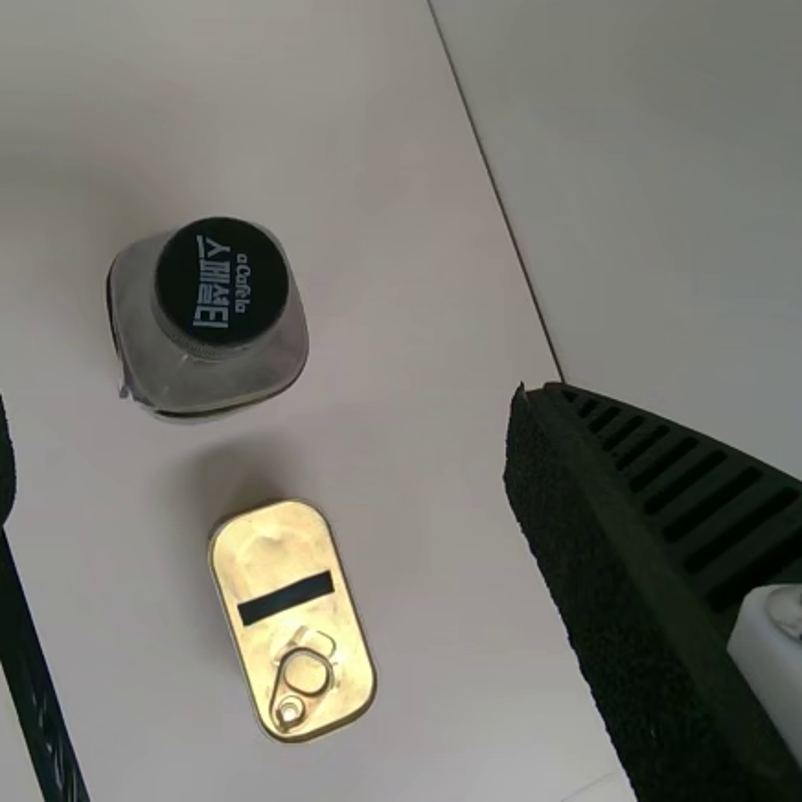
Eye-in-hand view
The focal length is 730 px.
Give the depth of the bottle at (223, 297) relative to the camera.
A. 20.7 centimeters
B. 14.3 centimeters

A. 20.7 centimeters

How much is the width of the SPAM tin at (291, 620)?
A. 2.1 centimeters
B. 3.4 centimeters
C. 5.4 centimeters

C. 5.4 centimeters

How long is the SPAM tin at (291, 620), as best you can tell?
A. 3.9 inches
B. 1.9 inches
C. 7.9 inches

A. 3.9 inches

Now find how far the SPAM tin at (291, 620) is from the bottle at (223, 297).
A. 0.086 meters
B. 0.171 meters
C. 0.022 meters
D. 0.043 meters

B. 0.171 meters

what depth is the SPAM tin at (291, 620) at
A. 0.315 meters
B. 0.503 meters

A. 0.315 meters

